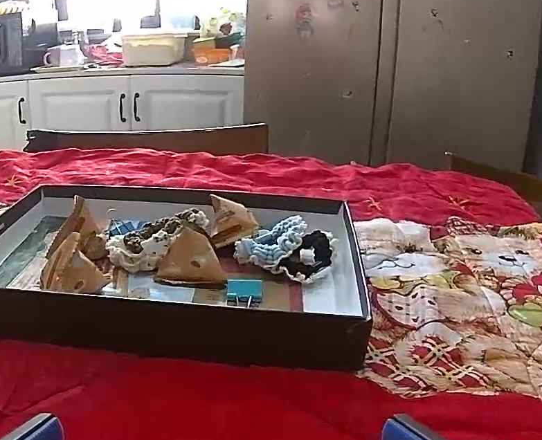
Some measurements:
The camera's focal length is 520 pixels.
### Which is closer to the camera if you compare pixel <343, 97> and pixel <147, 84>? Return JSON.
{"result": "pixel <343, 97>"}

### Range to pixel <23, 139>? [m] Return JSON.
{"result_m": 1.99}

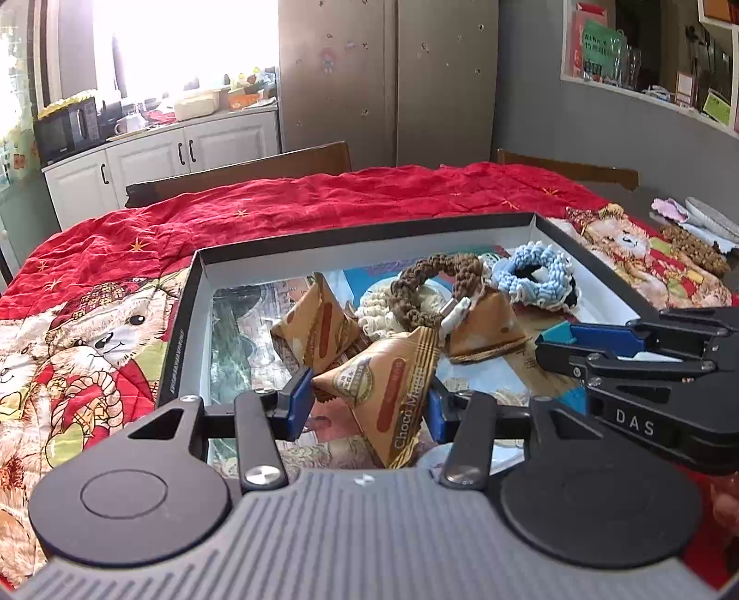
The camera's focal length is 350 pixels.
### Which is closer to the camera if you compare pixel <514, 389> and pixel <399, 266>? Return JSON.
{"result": "pixel <514, 389>"}

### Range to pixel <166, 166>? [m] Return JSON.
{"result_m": 1.39}

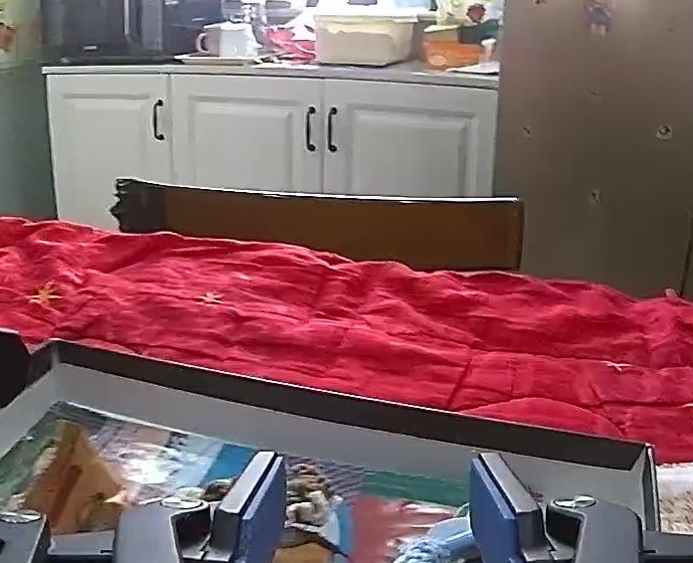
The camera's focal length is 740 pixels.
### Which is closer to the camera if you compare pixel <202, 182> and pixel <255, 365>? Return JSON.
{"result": "pixel <255, 365>"}

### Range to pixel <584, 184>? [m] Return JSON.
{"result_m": 1.32}

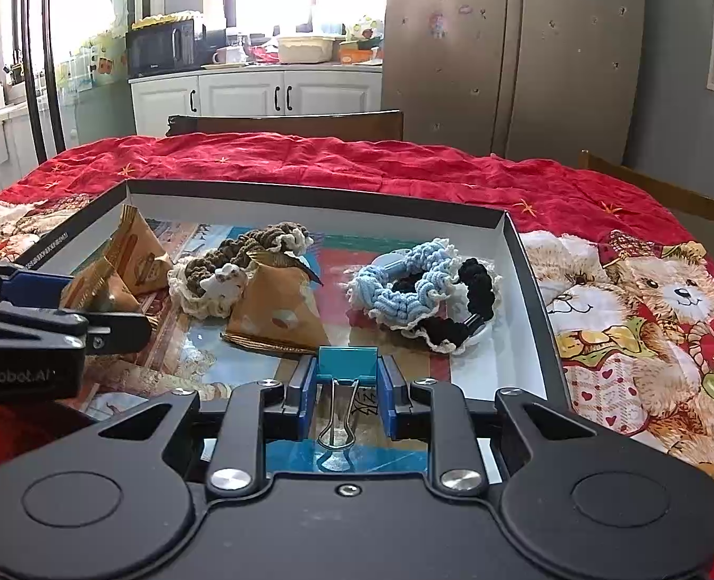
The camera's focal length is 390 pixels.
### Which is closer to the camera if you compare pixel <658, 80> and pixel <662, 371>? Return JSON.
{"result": "pixel <662, 371>"}

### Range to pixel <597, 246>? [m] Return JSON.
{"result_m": 0.29}

